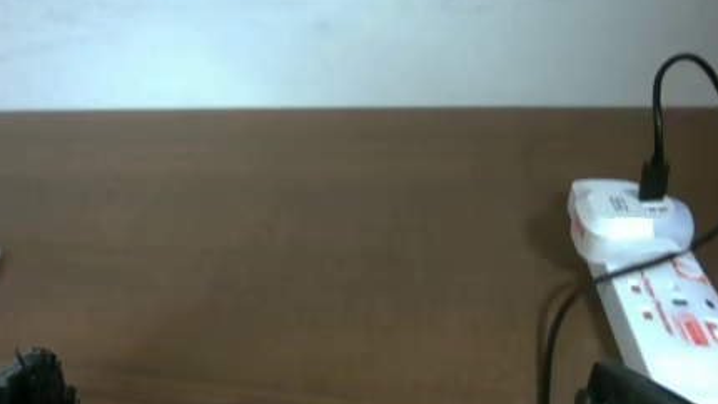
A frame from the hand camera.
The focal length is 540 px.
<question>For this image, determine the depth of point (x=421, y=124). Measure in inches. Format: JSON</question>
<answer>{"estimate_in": 23.7}</answer>
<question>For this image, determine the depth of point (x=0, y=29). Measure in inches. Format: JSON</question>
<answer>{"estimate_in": 23.9}</answer>
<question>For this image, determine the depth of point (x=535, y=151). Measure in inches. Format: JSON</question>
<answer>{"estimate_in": 21.6}</answer>
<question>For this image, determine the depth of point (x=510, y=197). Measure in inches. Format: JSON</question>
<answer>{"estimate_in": 19.1}</answer>
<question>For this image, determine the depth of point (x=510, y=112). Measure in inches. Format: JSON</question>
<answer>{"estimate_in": 24.3}</answer>
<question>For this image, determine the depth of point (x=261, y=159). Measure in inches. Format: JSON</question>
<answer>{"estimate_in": 21.7}</answer>
